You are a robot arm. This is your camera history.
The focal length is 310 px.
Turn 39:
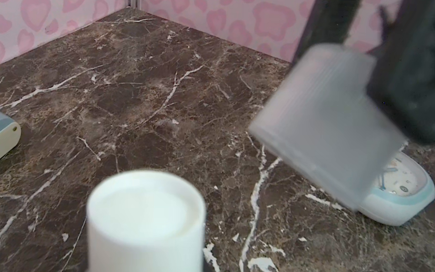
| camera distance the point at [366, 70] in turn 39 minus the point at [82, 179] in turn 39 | -29 cm. |
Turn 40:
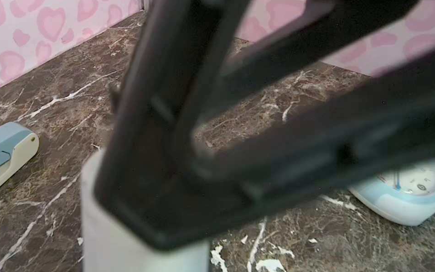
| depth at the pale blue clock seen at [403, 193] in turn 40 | 38 cm. |
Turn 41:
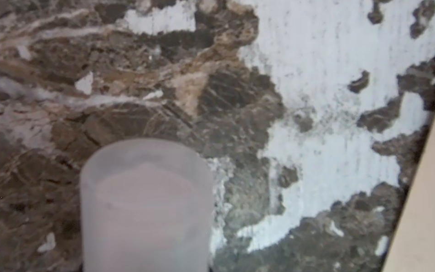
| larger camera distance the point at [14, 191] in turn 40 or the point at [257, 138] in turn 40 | The point at [14, 191] in turn 40. |
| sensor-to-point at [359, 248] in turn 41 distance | 15 cm. |
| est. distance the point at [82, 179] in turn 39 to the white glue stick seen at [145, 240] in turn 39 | 34 cm. |
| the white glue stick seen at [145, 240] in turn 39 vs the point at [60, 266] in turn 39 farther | The point at [60, 266] in turn 39. |
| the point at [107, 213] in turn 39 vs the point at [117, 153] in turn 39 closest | The point at [107, 213] in turn 39. |
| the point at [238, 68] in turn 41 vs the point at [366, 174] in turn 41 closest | The point at [238, 68] in turn 41. |
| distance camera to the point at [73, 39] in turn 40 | 65 cm. |
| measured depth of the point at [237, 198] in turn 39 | 39 cm. |
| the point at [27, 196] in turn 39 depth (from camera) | 33 cm. |
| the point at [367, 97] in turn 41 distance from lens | 13 cm. |
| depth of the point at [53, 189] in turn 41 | 10 cm. |
